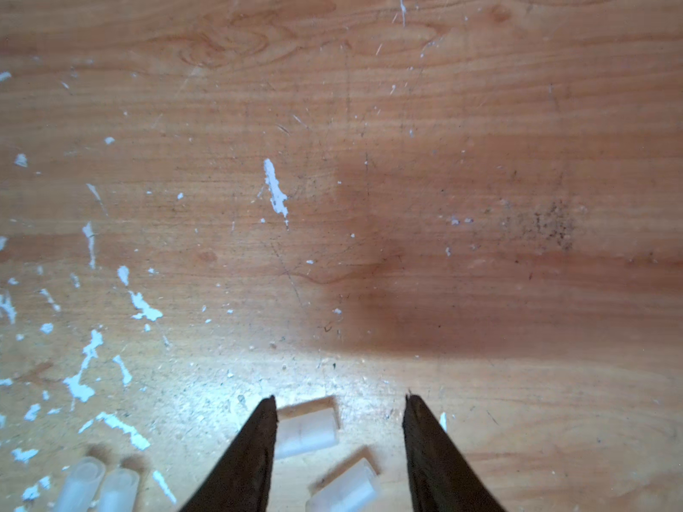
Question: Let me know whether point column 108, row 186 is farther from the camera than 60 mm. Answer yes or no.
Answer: yes

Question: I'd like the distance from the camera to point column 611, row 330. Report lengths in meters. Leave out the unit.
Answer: 0.140

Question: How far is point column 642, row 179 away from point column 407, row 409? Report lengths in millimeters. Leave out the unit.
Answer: 152

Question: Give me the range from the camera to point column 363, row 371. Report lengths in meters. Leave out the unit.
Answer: 0.147

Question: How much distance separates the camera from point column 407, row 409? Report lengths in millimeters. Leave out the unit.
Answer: 92

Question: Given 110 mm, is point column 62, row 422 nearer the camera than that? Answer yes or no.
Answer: no

